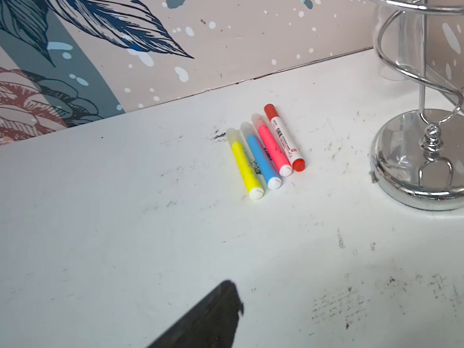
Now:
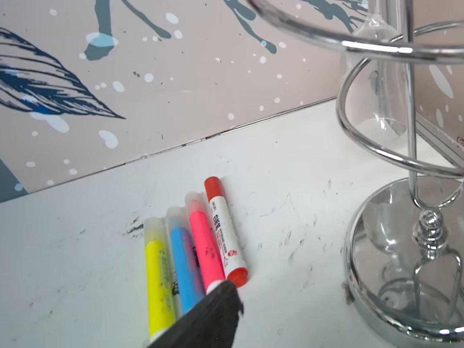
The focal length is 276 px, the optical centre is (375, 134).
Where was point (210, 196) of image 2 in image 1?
[270, 116]
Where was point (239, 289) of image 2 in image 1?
[300, 172]
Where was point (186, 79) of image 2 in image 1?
[240, 28]
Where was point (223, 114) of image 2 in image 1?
[267, 60]
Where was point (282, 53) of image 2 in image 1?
[317, 9]
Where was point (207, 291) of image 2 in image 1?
[280, 171]
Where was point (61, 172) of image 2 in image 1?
[148, 98]
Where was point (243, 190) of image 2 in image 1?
[292, 115]
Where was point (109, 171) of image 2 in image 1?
[186, 99]
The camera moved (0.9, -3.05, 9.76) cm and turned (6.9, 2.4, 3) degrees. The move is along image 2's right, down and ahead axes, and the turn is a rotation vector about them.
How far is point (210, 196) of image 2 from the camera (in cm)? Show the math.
Match in image 1: (270, 116)
Lens distortion: small
Without the rotation = (270, 116) rotated by (-6.9, -2.4, -3) degrees = (257, 155)
Disparity in x = 257 - 210 = 47 px
Pixels from centre = 257 - 375 = -118 px
Depth = (focal length * move right - pixels from centre * move ahead) / disparity = (276 * 0.9 - (-118) * 9.76) / 47 = (248.4 - (-1151.68)) / 47 = 1400.08 / 47 = 29.8 cm
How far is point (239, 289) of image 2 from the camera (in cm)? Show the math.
Match in image 1: (300, 172)
Lens distortion: small, but non-square pixels can throw off triangulation
Depth: about 22.7 cm
